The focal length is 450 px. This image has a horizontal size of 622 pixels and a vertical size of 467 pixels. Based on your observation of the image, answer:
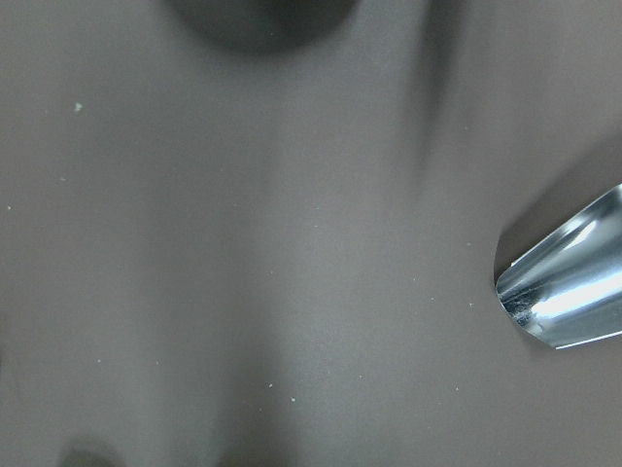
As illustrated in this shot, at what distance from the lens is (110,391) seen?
32.5 cm

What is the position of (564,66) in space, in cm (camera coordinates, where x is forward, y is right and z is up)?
(29.3, 16.5, 10.8)

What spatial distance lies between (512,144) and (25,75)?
1.064 feet

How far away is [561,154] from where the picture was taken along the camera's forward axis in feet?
0.988

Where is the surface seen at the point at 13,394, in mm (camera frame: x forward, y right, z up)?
(326, -218, -118)

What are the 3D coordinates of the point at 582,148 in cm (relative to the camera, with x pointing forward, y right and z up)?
(30.1, 18.1, 5.6)

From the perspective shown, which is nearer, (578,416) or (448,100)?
(448,100)

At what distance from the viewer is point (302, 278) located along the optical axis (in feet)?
1.028

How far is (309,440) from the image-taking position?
1.088 feet

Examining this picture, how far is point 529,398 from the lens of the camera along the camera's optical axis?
1.075 feet

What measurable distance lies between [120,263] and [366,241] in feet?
0.560

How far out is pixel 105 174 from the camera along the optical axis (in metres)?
0.302

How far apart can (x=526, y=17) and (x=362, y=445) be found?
1.036 feet

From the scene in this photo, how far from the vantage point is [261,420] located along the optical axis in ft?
1.080

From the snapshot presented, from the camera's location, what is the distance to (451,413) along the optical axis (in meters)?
0.329

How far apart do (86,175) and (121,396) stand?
0.160m

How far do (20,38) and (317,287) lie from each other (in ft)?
0.833

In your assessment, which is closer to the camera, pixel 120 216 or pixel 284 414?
pixel 120 216

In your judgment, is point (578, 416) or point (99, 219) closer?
point (99, 219)

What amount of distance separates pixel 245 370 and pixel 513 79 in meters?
0.270

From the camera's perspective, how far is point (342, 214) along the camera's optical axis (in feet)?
1.006
